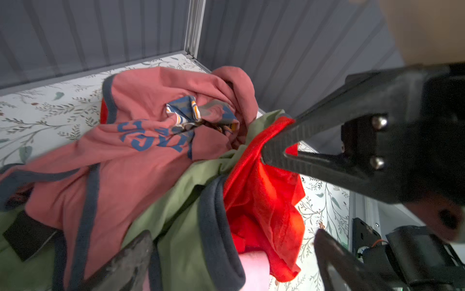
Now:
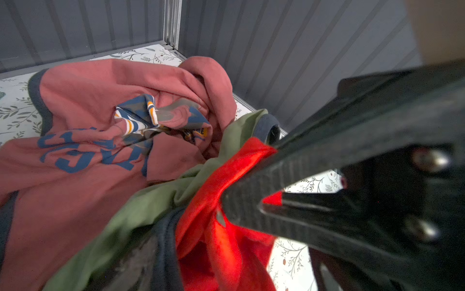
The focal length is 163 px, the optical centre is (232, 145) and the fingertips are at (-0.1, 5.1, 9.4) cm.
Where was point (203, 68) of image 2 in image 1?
[233, 76]
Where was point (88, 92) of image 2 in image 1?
[145, 92]
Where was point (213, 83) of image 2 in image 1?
[241, 88]
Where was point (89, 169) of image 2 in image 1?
[150, 149]
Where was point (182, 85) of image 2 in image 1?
[215, 89]
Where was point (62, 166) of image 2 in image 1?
[135, 145]
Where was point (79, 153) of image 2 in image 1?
[145, 137]
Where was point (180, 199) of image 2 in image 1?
[224, 169]
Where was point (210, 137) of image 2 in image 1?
[237, 131]
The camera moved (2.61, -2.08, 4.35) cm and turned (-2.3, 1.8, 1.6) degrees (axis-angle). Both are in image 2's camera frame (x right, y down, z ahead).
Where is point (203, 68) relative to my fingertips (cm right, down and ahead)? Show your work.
In image 1: (233, 76)
Lens distortion: small
Corrected for the turn = (233, 76) rotated by (2.3, -1.8, -1.6) degrees = (226, 68)
Parallax in x = 226 - 203 = 23 px
Pixels from centre = 226 - 232 = -6 px
Depth = (focal length × move right - pixels from centre × move ahead) / parallax = (163 × 2.61 - (-6) × 4.35) / 23 = (425.43 - (-26.1)) / 23 = 451.53 / 23 = 19.6 cm
Right of the camera ≈ -3.5 cm
Down from the camera ≈ -8.7 cm
From the fingertips = (right, down, depth) - fingertips = (-3.5, -8.7, 19.6) - (-0.1, 5.1, 9.4) = (-3.4, -13.8, 10.2) cm
Is that point where the fingertips would close? no
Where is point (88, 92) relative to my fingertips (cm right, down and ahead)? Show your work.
In image 1: (145, 92)
Lens distortion: small
Corrected for the turn = (145, 92) rotated by (2.3, -1.8, -1.6) degrees = (135, 86)
Parallax in x = 135 - 88 = 47 px
Pixels from centre = 135 - 232 = -97 px
Depth = (focal length × move right - pixels from centre × move ahead) / parallax = (163 × 2.61 - (-97) × 4.35) / 47 = (425.43 - (-421.95)) / 47 = 847.38 / 47 = 18.0 cm
Right of the camera ≈ -15.9 cm
Down from the camera ≈ -5.5 cm
From the fingertips = (right, down, depth) - fingertips = (-15.9, -5.5, 18.0) - (-0.1, 5.1, 9.4) = (-15.8, -10.6, 8.6) cm
Is that point where the fingertips would close? no
